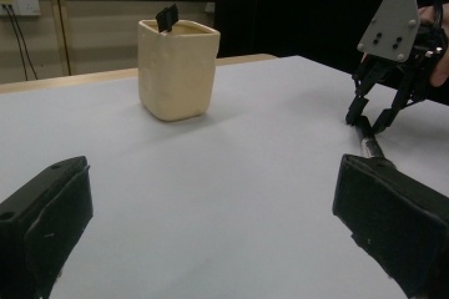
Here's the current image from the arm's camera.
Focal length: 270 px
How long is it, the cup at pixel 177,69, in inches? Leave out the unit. 5.3
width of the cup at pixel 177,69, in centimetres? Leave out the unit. 9.5
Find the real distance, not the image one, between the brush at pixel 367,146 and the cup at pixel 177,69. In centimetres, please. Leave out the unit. 25.0
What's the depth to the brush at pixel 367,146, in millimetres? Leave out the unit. 330
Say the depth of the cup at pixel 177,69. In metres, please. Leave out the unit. 0.305
